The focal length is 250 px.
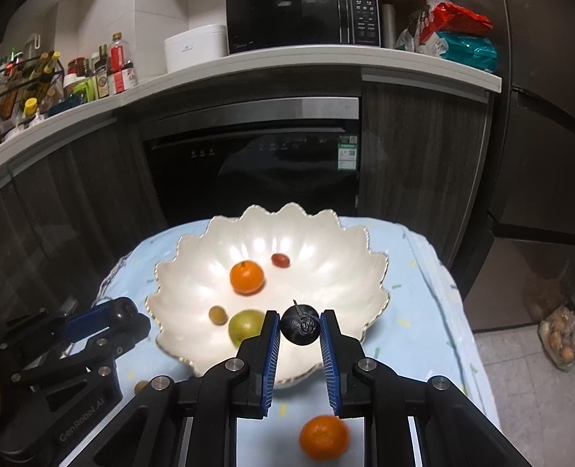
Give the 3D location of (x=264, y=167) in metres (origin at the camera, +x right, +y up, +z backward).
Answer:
(-0.058, 0.163, -0.592)

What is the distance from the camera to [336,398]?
2.52 inches

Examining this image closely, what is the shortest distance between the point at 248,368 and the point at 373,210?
0.59m

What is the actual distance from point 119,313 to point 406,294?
12.64 inches

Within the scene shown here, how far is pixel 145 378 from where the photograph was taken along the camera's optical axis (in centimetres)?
22.2

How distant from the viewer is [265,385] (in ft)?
0.23

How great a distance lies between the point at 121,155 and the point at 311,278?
62.9 cm

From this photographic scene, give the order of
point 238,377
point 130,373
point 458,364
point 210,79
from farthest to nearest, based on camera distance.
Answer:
point 210,79 > point 130,373 > point 458,364 > point 238,377

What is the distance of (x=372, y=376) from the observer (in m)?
0.07

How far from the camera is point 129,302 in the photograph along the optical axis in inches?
5.66

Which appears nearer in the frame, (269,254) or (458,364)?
(458,364)

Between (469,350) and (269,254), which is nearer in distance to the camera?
(469,350)

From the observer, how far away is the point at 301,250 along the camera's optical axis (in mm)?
370

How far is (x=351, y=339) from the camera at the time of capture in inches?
3.58

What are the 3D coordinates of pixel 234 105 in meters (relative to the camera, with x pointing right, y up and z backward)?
(-0.124, 0.297, -0.507)

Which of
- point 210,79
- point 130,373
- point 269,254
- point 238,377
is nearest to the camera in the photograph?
point 238,377

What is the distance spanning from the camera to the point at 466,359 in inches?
7.69

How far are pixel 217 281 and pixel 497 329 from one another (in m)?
0.98

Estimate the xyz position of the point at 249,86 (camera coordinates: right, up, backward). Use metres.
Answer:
(-0.088, 0.329, -0.480)

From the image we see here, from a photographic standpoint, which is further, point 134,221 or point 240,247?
point 134,221

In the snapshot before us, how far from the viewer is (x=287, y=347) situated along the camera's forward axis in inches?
9.82

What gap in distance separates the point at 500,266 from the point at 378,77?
564 mm

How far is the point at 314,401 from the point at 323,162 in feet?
1.61
